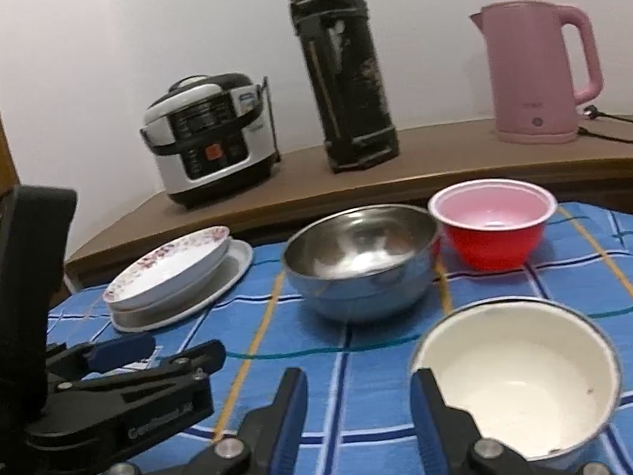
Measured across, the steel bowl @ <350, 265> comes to 108 millimetres.
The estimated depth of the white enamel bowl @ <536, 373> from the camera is 194 millimetres.
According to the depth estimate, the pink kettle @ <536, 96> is 442 millimetres from the camera.
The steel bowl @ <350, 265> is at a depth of 333 millimetres.
